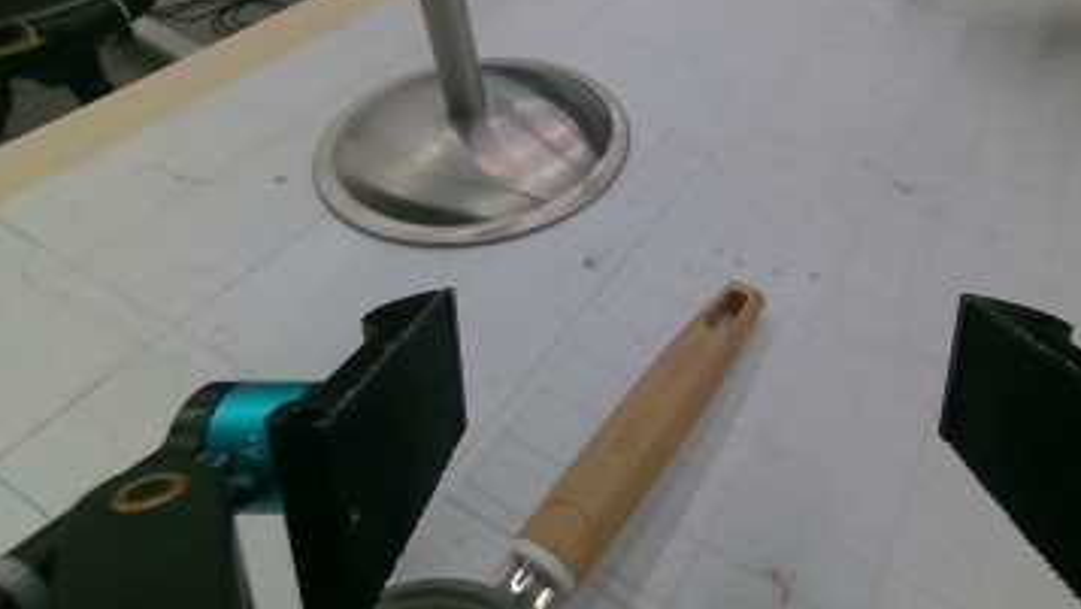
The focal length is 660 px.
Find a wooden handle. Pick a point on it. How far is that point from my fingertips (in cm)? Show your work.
Where the fingertips would meet: pixel (695, 340), depth ≈ 11.4 cm
Wooden handle: pixel (598, 495), depth ≈ 17.7 cm
Ahead = object depth − fingertip depth = 17.7 − 11.4 = 6.3 cm
Right of the fingertips ≈ -2.1 cm
Down from the fingertips ≈ 4.6 cm
Distance = √(ahead² + right² + down²) = √(6.3² + (-2.1)² + 4.6²) = 8.1 cm
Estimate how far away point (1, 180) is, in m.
0.295
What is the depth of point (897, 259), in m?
0.265
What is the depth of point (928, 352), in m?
0.233
